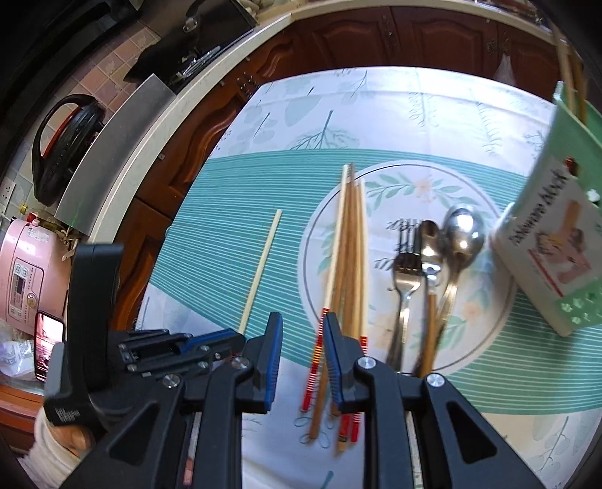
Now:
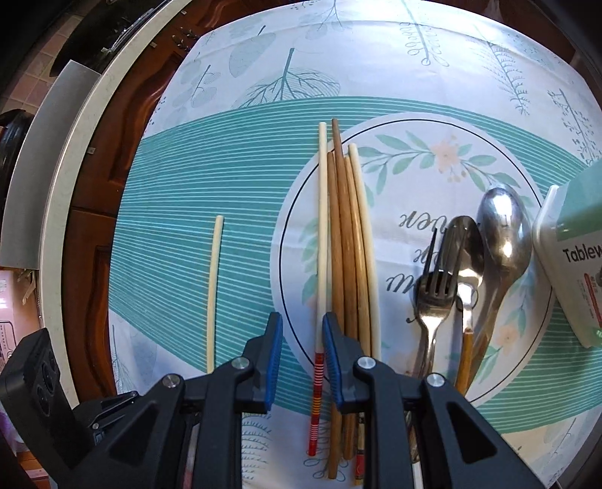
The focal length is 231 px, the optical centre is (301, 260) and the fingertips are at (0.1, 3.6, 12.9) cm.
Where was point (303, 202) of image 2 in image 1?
[327, 212]
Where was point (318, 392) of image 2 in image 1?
[318, 342]
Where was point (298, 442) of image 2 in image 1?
[294, 398]
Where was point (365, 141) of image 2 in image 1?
[371, 178]
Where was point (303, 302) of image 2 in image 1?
[318, 274]
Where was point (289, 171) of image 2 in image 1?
[320, 193]
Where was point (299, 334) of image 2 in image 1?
[311, 296]
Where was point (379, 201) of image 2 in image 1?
[374, 214]
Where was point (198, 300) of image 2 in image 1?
[241, 273]
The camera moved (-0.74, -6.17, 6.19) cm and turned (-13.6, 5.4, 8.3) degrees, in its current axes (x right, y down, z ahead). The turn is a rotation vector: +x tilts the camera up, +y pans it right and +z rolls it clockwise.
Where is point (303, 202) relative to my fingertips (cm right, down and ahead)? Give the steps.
Match in image 1: (327, 212)
Lens distortion: small
With the camera's turn undone = (327, 212) rotated by (13.6, -5.4, -8.3) degrees = (294, 149)
Disparity in y = 149 - 202 = -53 px
Pixels from centre = 149 - 260 = -111 px
Depth = (focal length · move down - pixels from centre · move ahead) / disparity = (231 · (-6.17) - (-111) · 6.19) / (-53) = (-1425.27 - (-687.09)) / (-53) = -738.18 / (-53) = 13.9 cm
Right of the camera = (x - centre x) · depth / focal length = (303 - 301) · 13.9 / 231 = 0.1 cm
Down from the camera = (y - centre y) · depth / focal length = (202 - 260) · 13.9 / 231 = -3.5 cm
Offset = (right, down, depth) - fingertips = (0.1, -3.5, 13.9) - (0.1, 3.6, 12.9) = (0.0, -7.1, 1.0) cm
Would the fingertips close on that exact spot? no
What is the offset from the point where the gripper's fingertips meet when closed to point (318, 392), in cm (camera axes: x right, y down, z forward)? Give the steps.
Match in image 1: (318, 342)
Lens distortion: too large to triangulate
Estimated depth ≈ 12.8 cm
Right of the camera ≈ 1.0 cm
Down from the camera ≈ 8.3 cm
Offset = (right, down, depth) - fingertips = (1.0, 8.3, 12.8) - (0.1, 3.6, 12.9) = (0.9, 4.7, -0.1) cm
Would the fingertips close on that exact spot? no
